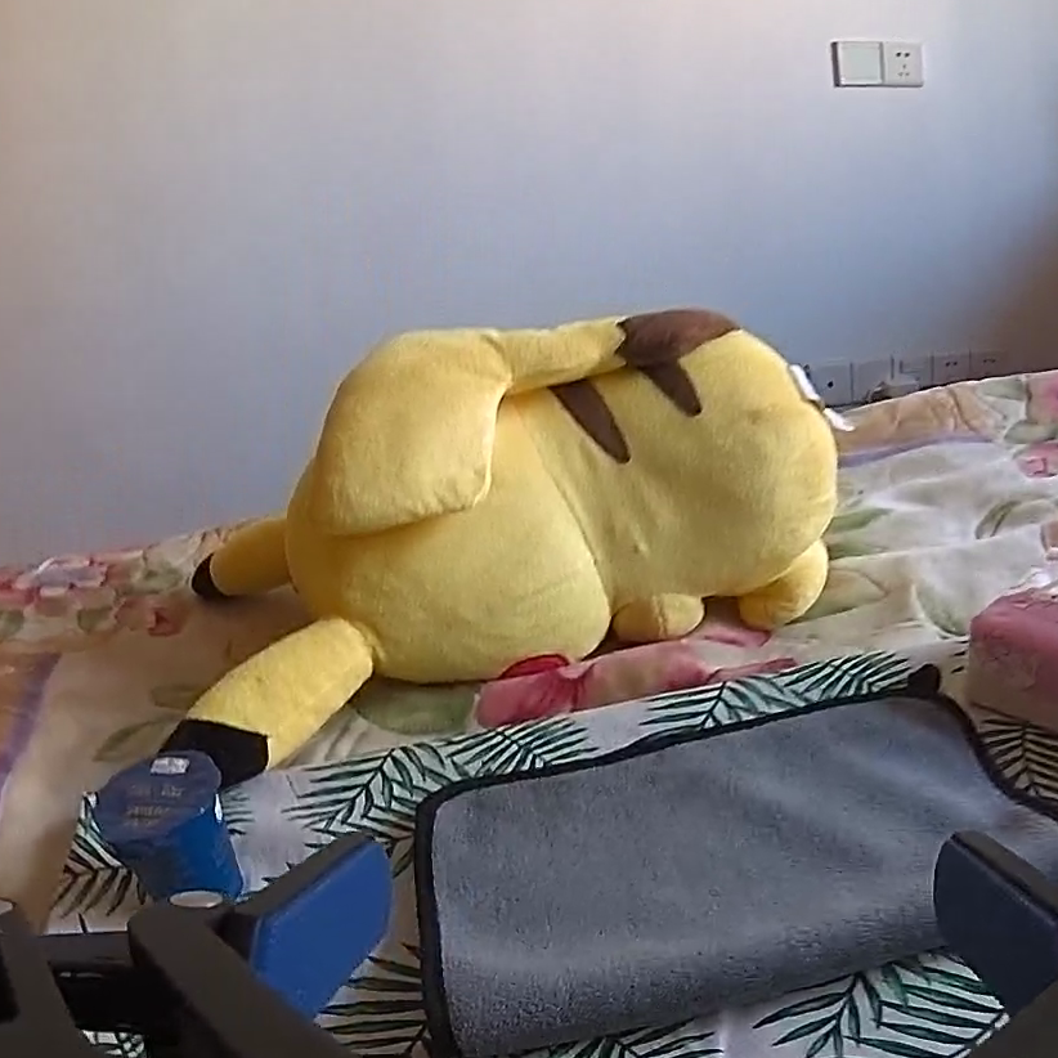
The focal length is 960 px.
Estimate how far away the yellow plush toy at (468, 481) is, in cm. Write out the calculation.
True size ≈ 21.5 cm
Edge pixels: (426, 333), (520, 661)
Size in pixels = √((520 - 426)² + (661 - 333)²) = 341 px
Depth = focal length · true size / size in pixels = 960 · 21.5 / 341 = 60.5 cm
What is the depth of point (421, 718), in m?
0.55
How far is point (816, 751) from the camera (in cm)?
47.8
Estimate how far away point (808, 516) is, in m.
0.63
